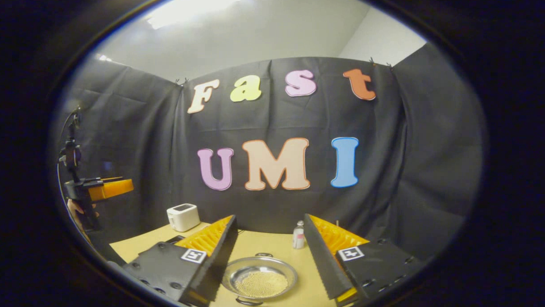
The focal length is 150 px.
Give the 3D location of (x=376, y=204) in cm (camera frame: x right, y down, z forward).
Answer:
(64.9, 35.0, 66.4)

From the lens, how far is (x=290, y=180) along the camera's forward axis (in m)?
0.785

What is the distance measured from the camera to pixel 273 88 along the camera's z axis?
34.26 inches

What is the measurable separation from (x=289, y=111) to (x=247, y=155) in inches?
15.72

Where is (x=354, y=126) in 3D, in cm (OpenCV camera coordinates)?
(48.8, -18.8, 74.6)

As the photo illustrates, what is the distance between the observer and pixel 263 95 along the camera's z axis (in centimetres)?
86.8

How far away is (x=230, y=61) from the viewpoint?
1.085m

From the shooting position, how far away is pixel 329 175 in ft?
2.461

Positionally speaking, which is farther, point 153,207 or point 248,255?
point 153,207

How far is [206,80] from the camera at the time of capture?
1007mm

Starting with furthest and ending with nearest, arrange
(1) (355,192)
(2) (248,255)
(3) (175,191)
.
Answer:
(3) (175,191)
(1) (355,192)
(2) (248,255)

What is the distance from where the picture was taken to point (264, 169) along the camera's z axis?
2.671 feet

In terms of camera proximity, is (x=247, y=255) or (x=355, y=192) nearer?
(x=247, y=255)

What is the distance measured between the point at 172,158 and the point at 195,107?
523 millimetres

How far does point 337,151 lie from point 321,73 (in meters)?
0.630

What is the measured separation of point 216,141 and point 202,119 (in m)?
0.254

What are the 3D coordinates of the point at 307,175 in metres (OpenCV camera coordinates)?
(0.197, 0.140, 0.772)

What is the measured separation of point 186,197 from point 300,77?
1.297 meters

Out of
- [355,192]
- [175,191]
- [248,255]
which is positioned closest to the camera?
[248,255]

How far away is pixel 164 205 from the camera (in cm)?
84.3

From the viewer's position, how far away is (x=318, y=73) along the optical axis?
0.829 metres

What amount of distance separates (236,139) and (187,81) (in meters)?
0.963
